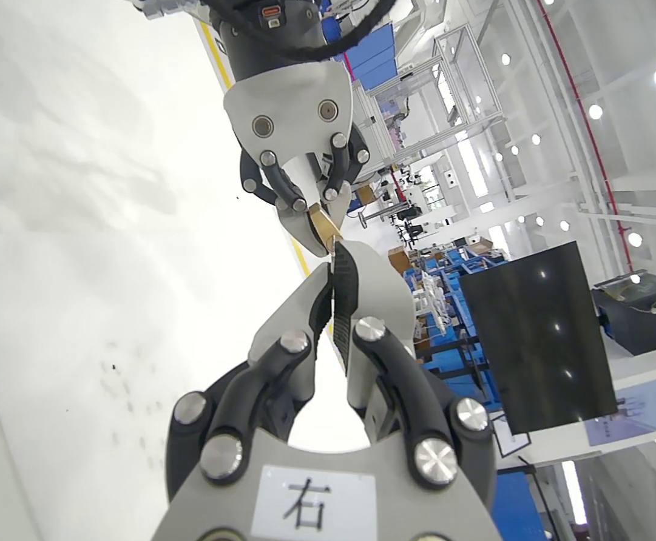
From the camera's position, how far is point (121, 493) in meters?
0.196

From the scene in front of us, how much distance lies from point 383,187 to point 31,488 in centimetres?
422.6

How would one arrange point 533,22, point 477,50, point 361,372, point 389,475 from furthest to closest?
point 533,22
point 477,50
point 361,372
point 389,475

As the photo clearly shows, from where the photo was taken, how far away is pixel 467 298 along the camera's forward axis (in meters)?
1.899

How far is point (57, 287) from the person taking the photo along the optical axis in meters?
0.199

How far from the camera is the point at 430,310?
273.4cm

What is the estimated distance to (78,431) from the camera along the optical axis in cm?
18.5

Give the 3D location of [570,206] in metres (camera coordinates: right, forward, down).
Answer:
(4.062, 4.817, -1.064)

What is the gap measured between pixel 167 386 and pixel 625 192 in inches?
224.82

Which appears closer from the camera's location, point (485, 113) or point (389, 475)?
point (389, 475)

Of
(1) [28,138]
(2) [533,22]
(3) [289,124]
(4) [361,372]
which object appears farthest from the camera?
(2) [533,22]

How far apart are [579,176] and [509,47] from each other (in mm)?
2675

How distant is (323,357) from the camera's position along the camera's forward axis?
1.734ft

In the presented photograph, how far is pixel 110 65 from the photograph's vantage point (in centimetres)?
29.3

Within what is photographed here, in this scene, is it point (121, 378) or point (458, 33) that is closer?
point (121, 378)

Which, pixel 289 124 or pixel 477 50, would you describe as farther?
pixel 477 50

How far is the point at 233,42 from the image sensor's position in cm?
14.5

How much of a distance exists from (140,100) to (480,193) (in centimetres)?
695.4

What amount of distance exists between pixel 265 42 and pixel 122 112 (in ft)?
0.835

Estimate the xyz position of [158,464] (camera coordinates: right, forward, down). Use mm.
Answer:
(-137, 227, 159)

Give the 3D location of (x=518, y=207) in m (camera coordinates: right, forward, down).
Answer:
(3.541, 5.400, -1.169)

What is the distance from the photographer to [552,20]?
3984 millimetres

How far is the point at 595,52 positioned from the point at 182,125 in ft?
18.249
